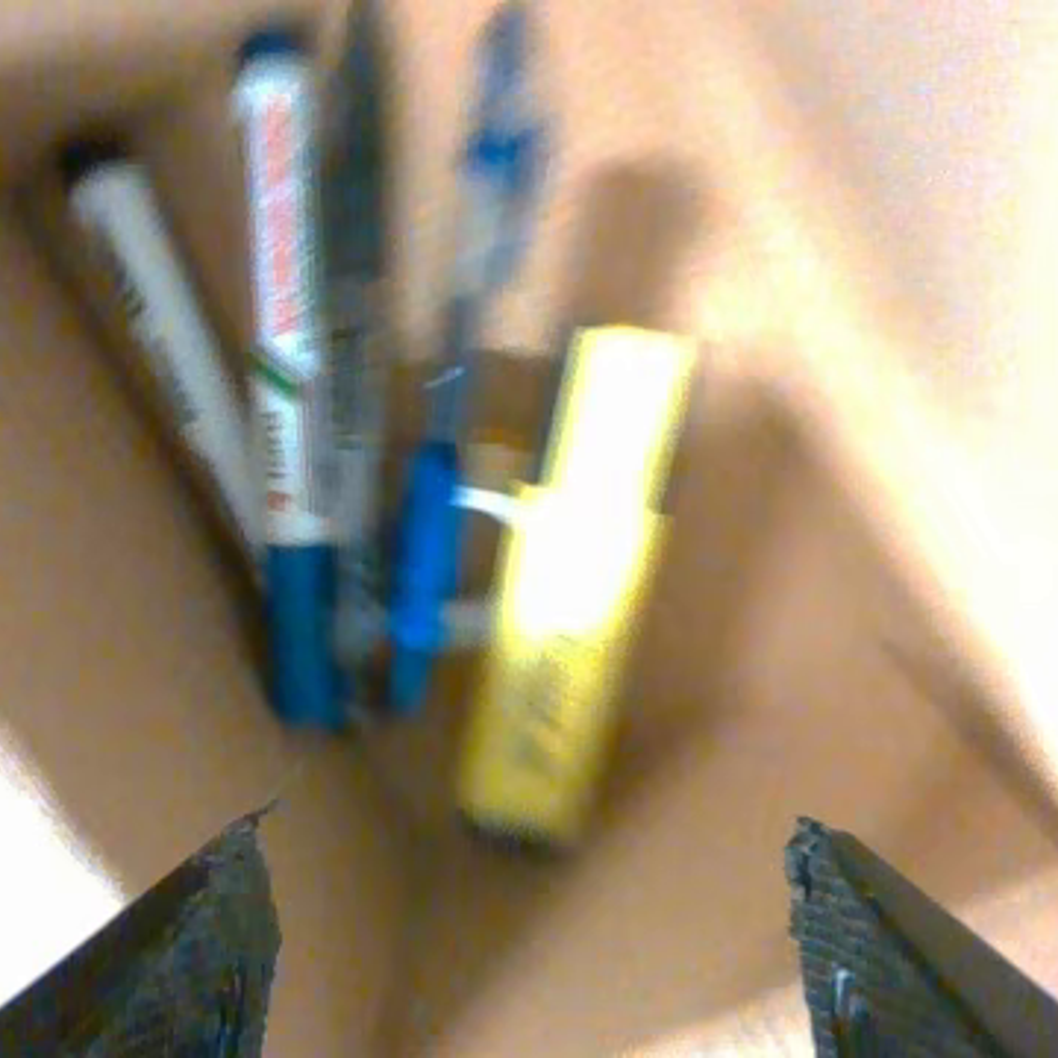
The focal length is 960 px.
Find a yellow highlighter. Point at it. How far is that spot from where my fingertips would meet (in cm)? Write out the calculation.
Where the fingertips would meet: at (538, 875), depth ≈ 9.5 cm
Yellow highlighter: at (586, 518), depth ≈ 20.0 cm
Ahead = object depth − fingertip depth = 20.0 − 9.5 = 10.5 cm
Right of the fingertips ≈ 1.0 cm
Down from the fingertips ≈ -3.6 cm
Total distance = √(ahead² + right² + down²) = √(10.5² + 1.0² + (-3.6)²) = 11.1 cm
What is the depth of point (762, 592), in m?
0.23
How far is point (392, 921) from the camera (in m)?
0.21
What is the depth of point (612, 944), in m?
0.18
